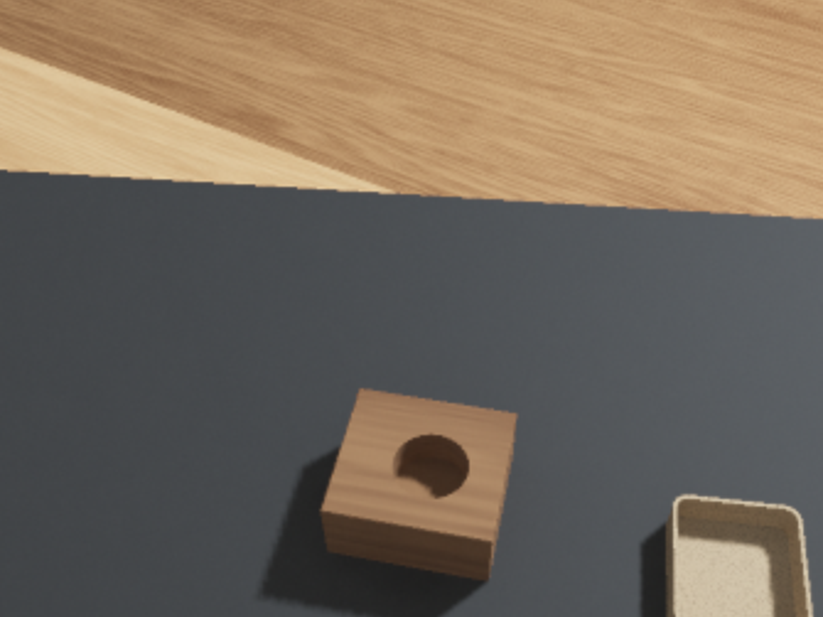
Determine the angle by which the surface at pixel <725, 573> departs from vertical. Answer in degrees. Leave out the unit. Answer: 90
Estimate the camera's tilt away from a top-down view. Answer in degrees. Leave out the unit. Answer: 43
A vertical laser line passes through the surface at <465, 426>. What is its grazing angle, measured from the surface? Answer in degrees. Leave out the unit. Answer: 90
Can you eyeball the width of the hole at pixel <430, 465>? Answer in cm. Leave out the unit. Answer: 3.3
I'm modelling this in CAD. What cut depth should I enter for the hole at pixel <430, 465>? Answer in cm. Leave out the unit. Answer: 1.8
